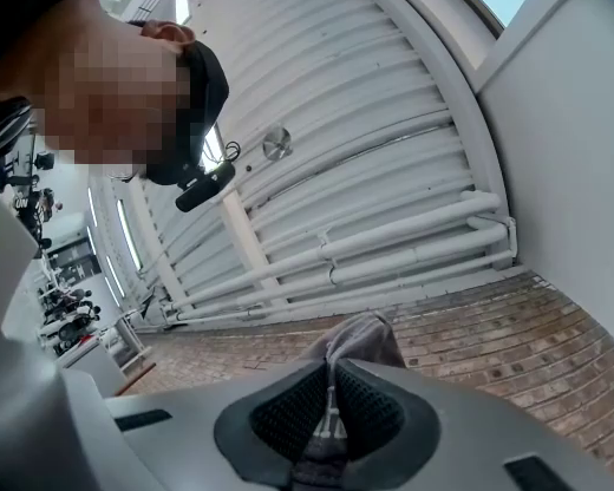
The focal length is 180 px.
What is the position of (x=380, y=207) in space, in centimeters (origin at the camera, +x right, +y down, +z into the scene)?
(52.0, -28.5, 120.4)

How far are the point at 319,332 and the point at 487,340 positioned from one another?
2.886 feet

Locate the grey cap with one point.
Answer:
[358, 336]

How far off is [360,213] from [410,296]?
684 mm

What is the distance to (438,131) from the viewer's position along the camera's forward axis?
935mm

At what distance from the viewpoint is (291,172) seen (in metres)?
1.41

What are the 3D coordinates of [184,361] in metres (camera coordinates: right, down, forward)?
(-1.141, 0.995, 1.257)

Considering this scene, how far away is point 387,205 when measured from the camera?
1.18 metres

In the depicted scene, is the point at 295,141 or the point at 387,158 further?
the point at 295,141

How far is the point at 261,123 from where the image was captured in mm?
1392

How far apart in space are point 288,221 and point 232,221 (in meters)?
0.50

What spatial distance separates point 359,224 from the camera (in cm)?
130.3

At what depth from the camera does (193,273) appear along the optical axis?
7.647ft

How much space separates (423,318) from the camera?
726mm

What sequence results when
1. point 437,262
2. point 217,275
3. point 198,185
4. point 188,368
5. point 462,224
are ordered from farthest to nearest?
point 217,275
point 188,368
point 462,224
point 437,262
point 198,185

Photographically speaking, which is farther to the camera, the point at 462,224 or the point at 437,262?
the point at 462,224

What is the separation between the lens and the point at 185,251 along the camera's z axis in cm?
227.3

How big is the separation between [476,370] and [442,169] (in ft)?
3.96
